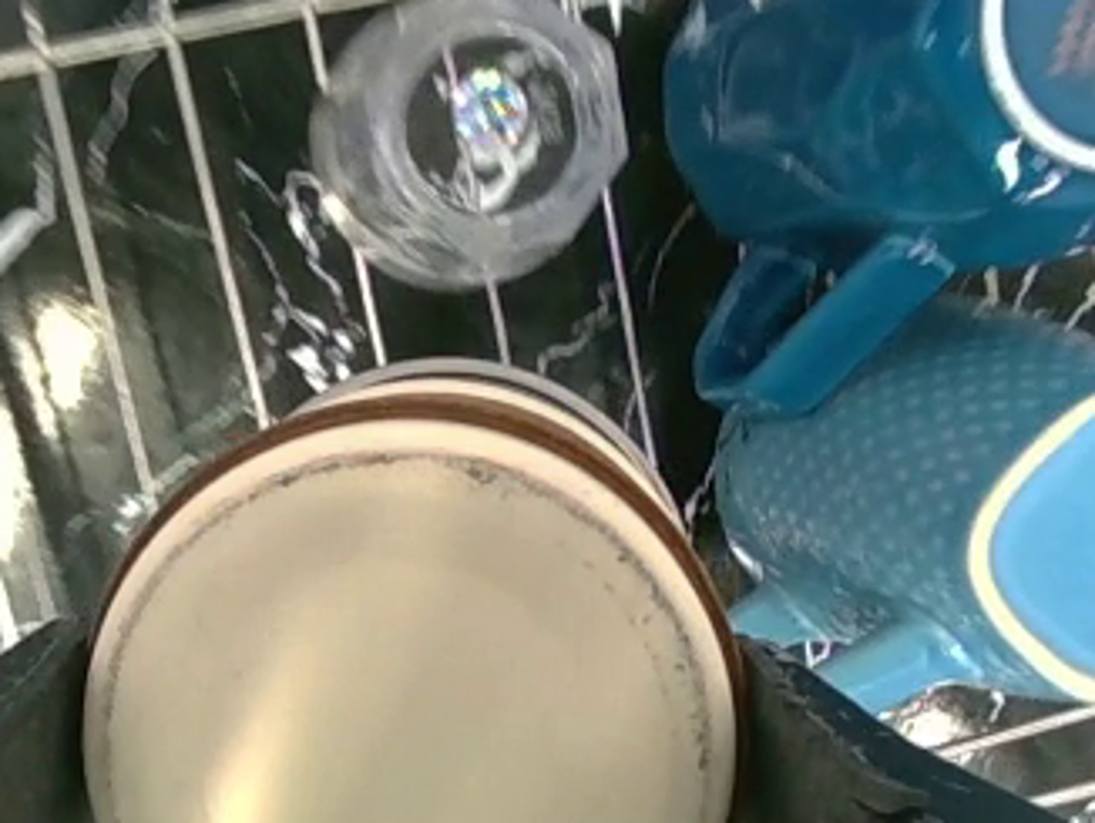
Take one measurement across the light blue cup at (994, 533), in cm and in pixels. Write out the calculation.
True size ≈ 7.3 cm
Edge pixels: (988, 309), (999, 688)
Size in the image = √((999 - 988)² + (688 - 309)²) = 379 px
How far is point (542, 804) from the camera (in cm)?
12.8
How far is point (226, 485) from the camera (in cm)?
12.3
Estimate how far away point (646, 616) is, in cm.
12.4
